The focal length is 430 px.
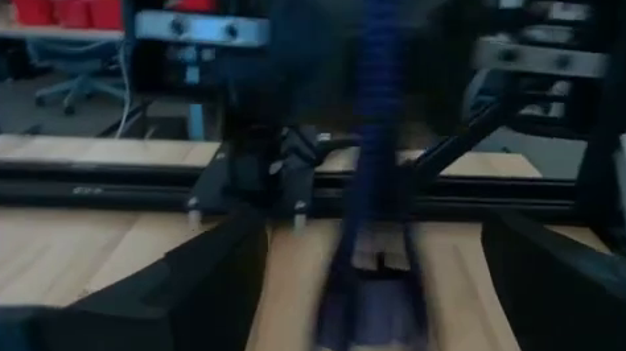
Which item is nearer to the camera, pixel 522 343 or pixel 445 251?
pixel 522 343

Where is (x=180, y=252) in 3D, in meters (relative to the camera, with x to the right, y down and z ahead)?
(-0.024, 0.014, 0.080)

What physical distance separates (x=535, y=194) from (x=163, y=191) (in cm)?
41.4

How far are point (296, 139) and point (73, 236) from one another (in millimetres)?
234

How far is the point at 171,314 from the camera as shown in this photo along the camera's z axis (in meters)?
0.06

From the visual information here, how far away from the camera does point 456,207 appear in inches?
17.43

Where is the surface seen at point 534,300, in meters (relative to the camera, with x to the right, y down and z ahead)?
(0.044, 0.025, 0.083)

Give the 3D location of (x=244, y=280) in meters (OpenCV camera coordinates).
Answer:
(-0.014, 0.021, 0.089)

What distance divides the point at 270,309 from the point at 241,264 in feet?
0.88

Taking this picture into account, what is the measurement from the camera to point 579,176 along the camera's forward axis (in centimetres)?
42.5

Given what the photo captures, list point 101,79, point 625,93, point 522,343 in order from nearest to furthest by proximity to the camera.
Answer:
point 522,343
point 625,93
point 101,79

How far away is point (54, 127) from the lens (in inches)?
112.50

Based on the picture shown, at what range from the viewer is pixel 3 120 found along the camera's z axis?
2.95 meters

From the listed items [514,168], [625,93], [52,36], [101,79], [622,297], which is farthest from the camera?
[101,79]

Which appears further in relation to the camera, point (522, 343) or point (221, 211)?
point (221, 211)

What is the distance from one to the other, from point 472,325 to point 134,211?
0.35m

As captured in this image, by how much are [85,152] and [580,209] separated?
1.973 feet

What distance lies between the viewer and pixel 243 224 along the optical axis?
0.09 meters

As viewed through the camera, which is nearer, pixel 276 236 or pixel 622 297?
pixel 622 297

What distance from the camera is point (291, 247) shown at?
0.41m

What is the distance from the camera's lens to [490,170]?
21.29 inches

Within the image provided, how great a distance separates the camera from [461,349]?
0.989ft
